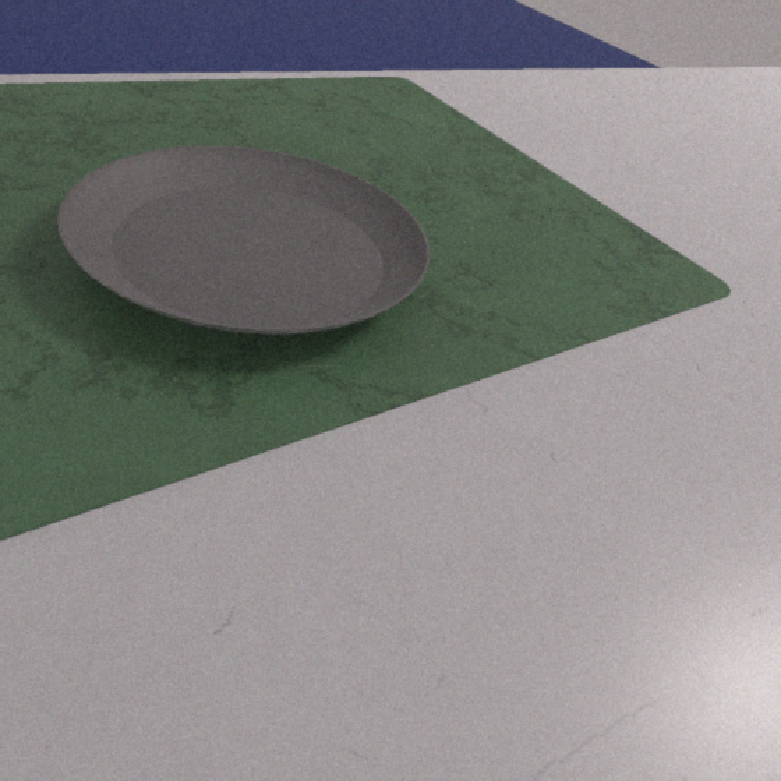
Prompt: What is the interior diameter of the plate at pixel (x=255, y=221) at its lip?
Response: 13.0 cm

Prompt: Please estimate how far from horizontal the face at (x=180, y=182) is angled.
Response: 30°

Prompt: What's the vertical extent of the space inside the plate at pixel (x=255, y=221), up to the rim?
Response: 1.1 cm

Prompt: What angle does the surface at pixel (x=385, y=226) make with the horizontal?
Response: 33°

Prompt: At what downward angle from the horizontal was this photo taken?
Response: 40°

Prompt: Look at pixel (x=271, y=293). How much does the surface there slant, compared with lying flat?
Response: 0°

